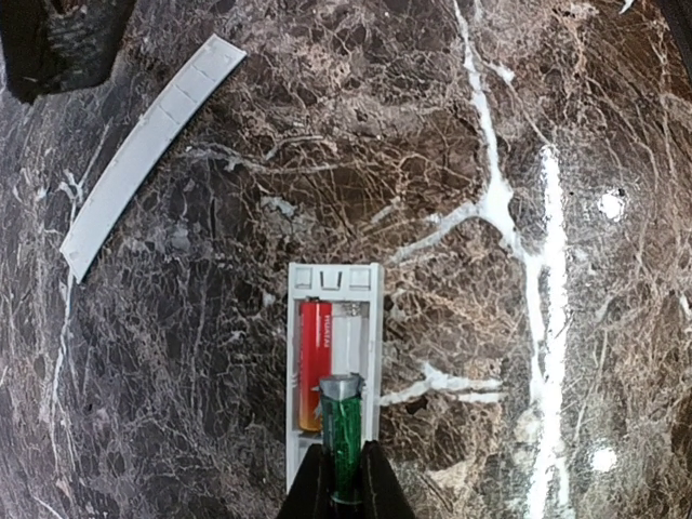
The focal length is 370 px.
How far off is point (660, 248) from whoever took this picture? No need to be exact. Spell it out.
Eleven centimetres.

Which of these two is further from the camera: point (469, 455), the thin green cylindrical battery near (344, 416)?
Point (469, 455).

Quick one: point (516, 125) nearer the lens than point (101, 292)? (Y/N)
Y.

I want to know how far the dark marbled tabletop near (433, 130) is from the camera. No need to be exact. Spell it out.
Thirteen centimetres.

